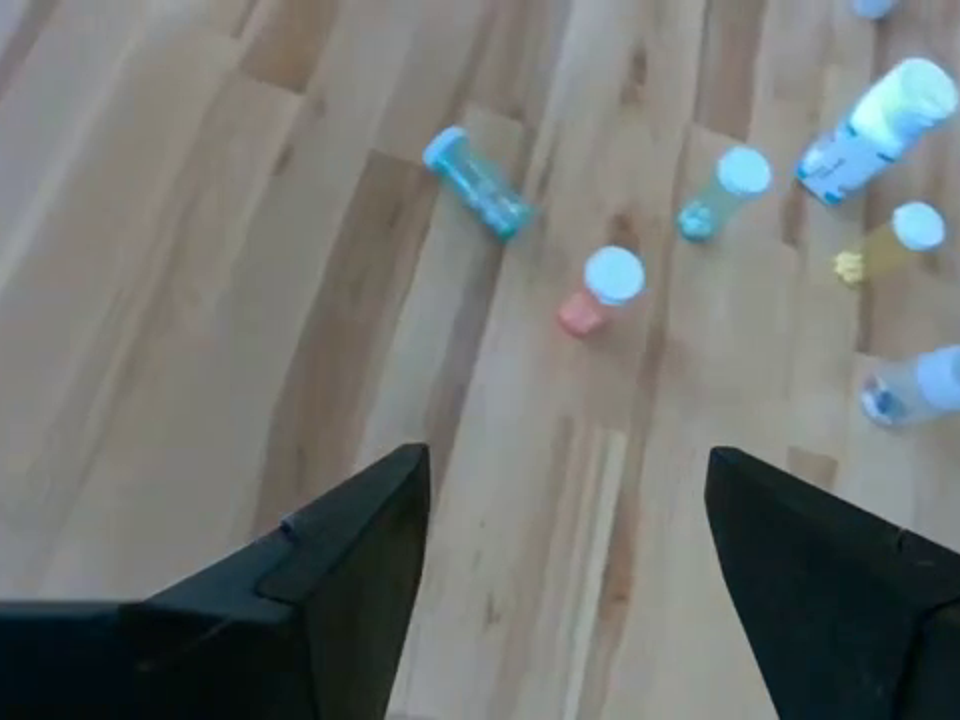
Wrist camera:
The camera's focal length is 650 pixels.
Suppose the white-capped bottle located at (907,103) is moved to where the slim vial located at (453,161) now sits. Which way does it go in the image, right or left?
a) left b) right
a
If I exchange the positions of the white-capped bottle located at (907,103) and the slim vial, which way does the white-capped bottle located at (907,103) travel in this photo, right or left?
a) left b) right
a
